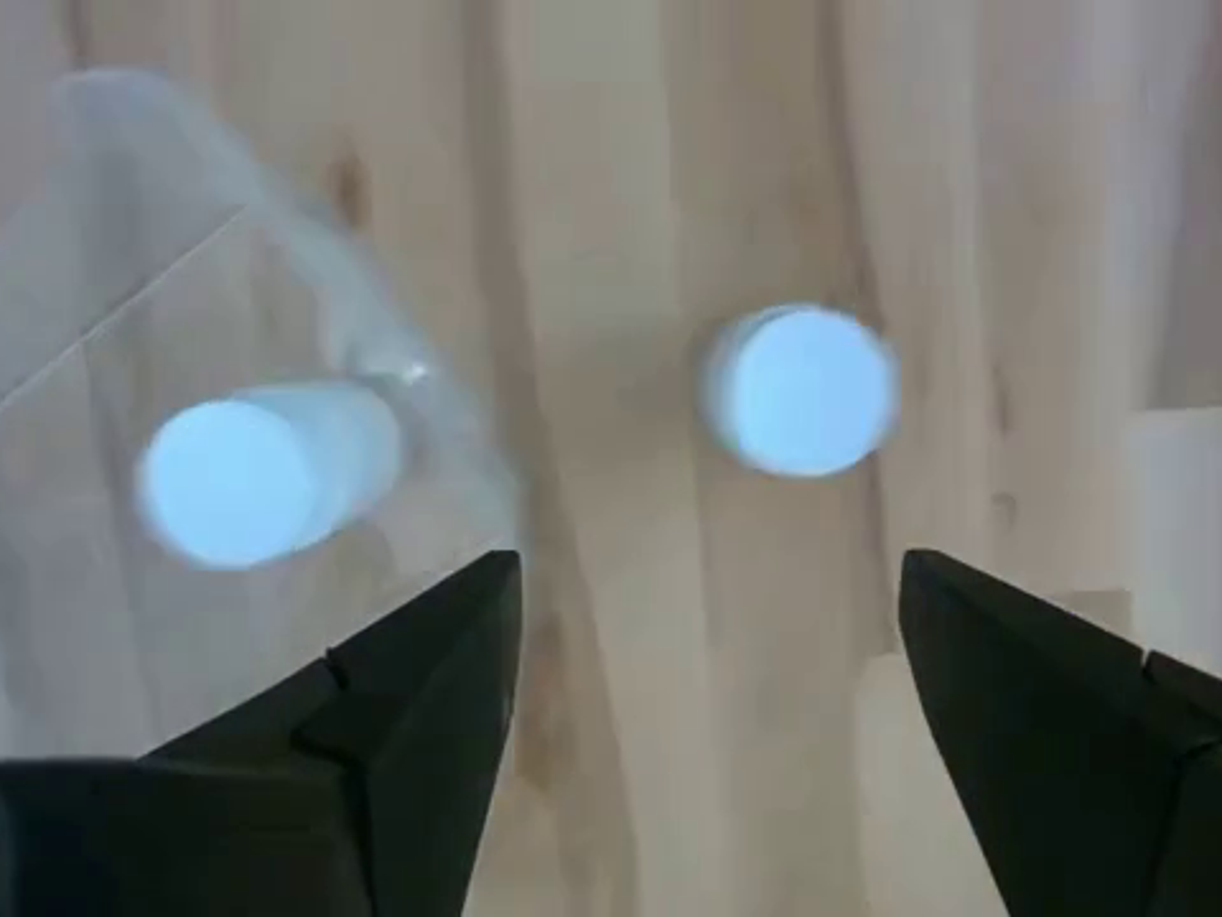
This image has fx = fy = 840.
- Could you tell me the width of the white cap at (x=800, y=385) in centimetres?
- 4.3 centimeters.
